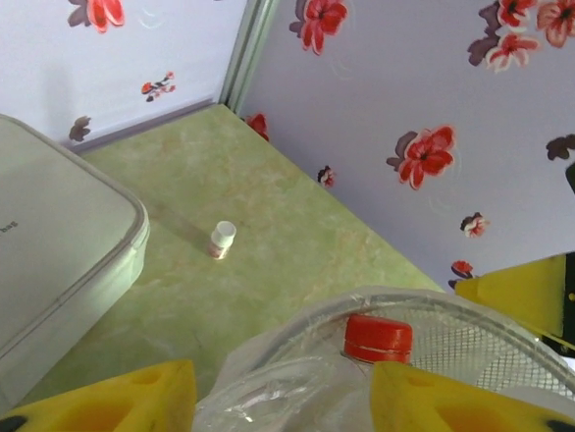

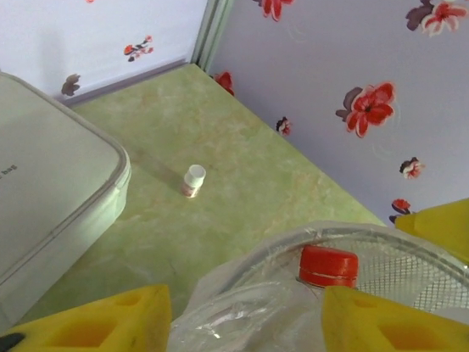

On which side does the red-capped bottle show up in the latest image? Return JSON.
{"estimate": "right"}
